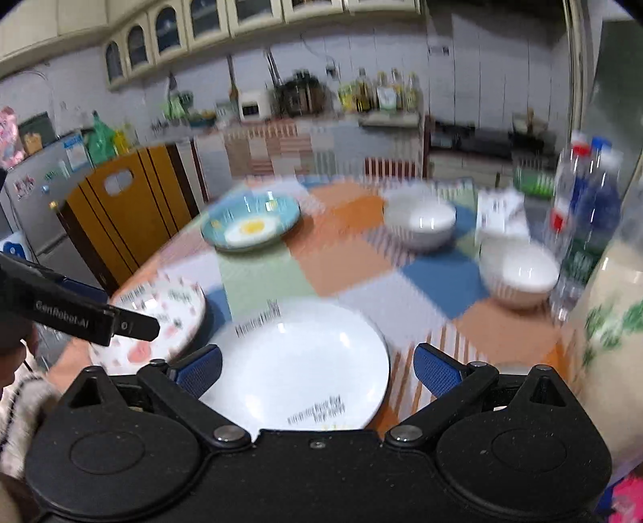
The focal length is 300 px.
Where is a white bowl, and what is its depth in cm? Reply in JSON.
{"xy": [519, 271], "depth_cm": 34.7}
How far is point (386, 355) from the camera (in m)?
0.28
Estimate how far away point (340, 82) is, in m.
1.48
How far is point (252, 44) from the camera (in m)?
1.45
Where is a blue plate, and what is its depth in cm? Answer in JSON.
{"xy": [248, 220], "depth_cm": 59.4}
